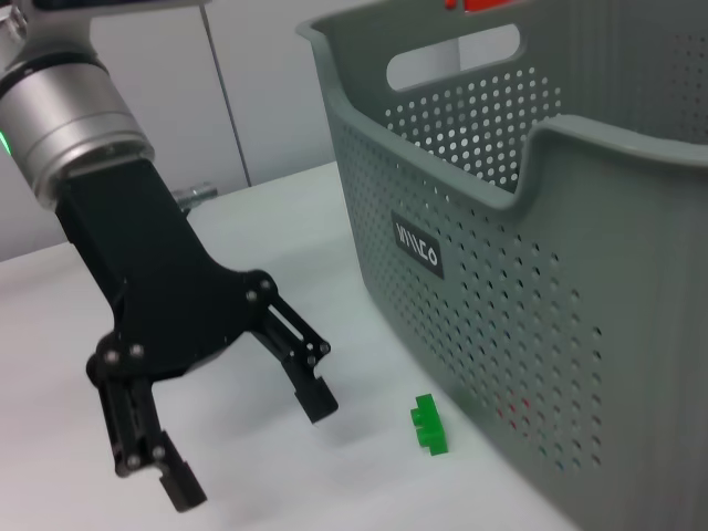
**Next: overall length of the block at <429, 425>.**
It measures roughly 33 mm.

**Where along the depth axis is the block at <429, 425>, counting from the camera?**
Roughly 354 mm from the viewpoint.

